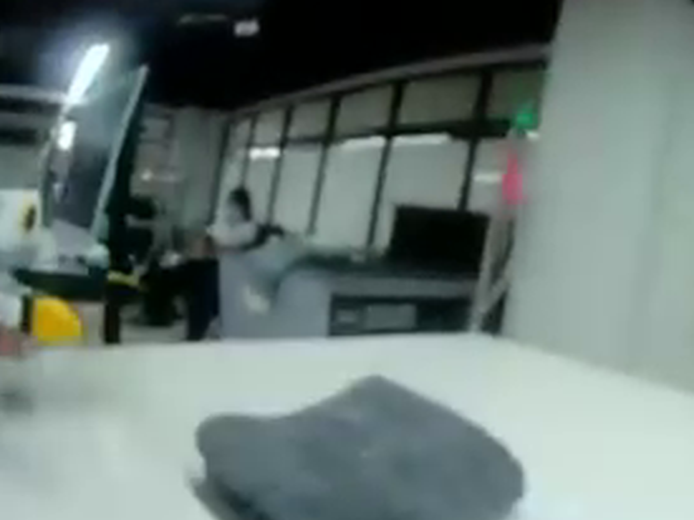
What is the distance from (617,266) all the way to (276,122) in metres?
4.671

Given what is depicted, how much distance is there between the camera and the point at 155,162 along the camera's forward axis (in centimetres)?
570.0

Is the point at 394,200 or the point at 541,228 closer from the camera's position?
the point at 541,228

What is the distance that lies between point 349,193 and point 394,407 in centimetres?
476.8

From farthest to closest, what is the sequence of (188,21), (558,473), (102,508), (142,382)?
(188,21)
(142,382)
(558,473)
(102,508)

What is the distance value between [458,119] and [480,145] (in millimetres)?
360

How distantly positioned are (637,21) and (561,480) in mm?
3032

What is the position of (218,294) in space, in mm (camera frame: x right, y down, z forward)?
(-788, 182, 3184)

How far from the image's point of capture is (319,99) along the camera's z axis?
18.807ft

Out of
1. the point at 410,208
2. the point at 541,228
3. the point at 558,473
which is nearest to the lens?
the point at 558,473

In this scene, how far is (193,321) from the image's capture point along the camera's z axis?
11.094 ft

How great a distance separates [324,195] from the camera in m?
5.410

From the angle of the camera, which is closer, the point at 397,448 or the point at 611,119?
the point at 397,448

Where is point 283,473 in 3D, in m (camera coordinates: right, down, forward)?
(-0.047, 0.136, 0.333)

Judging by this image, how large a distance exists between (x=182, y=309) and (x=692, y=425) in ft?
10.733

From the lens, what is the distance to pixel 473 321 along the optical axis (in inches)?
116.70

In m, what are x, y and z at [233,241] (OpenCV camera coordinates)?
(-0.722, -0.130, 3.330)

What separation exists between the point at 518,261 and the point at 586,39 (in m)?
1.442

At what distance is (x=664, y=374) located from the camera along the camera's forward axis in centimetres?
226.4

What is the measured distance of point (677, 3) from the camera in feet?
7.808

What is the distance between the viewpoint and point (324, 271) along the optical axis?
2500mm

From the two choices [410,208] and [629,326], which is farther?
[410,208]

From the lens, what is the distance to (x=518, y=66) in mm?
3830
